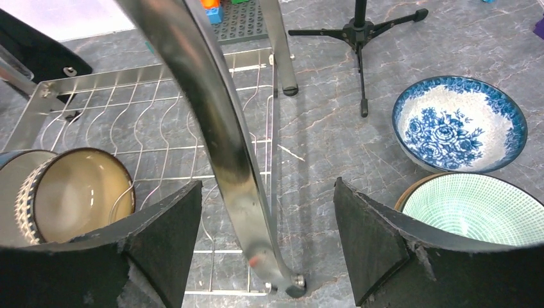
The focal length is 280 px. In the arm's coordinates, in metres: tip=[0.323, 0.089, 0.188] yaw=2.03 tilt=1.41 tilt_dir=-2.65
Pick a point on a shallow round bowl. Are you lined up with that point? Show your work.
Shallow round bowl: pixel (473, 205)
Going straight down, the gripper lands at: (267, 186)
Gap right in the image ≈ 0.160 m
Gap up in the image ≈ 0.025 m, after correcting for the viewing angle (in raw pixels, the point is below the landing spot)
Image right, in the arm's axes = (cos(yaw), sin(yaw)) = (cos(2.03), sin(2.03)) = (-0.443, 0.896)
Image up, in the arm's axes = (-sin(yaw), cos(yaw)) = (-0.896, -0.443)
Move = gap right · image right + gap up · image up = 0.160 · (-0.443, 0.896) + 0.025 · (-0.896, -0.443) = (-0.093, 0.132) m
New position = tip + move = (0.323, 0.089) + (-0.093, 0.132) = (0.230, 0.221) m
Length of the move = √((-0.093)² + 0.132²) = 0.161 m
Lined up (within 0.02 m)? 0.161 ≥ 0.02, so no
